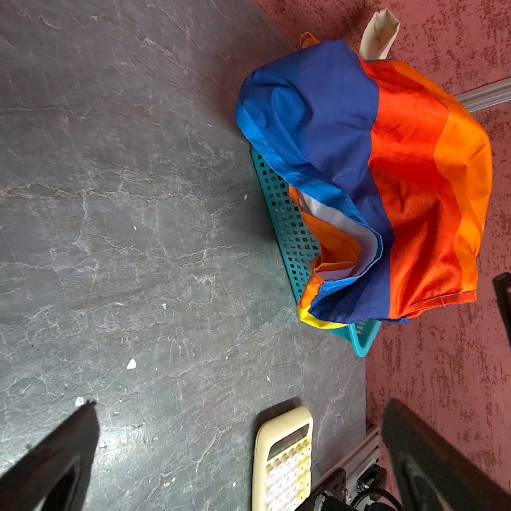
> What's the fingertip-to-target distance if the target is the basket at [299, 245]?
Around 336 mm
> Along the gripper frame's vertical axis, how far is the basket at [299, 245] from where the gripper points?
Down 88 mm
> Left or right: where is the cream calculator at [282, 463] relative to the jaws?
Right
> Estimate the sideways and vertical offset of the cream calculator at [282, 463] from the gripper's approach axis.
Right 61 mm, down 333 mm
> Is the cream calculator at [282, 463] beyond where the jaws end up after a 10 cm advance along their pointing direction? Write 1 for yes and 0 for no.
1
